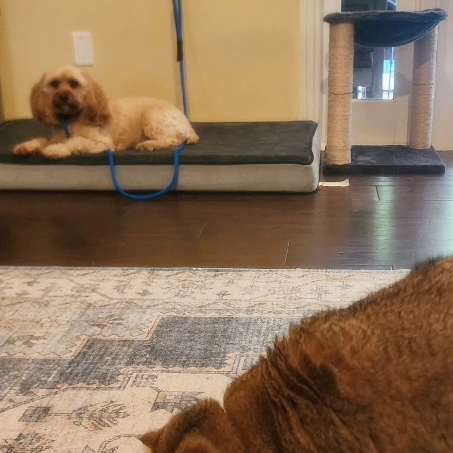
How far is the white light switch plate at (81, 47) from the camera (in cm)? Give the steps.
Endpoints: (81, 31), (85, 66)
Real size ≈ 20.8 cm
Size in the image = √((85 - 81)² + (66 - 31)²) = 35 px
Focal length ≈ 630 px
Distance from the camera = focal length · real size / size in the image = 630 · 20.8 / 35 = 374.4 cm
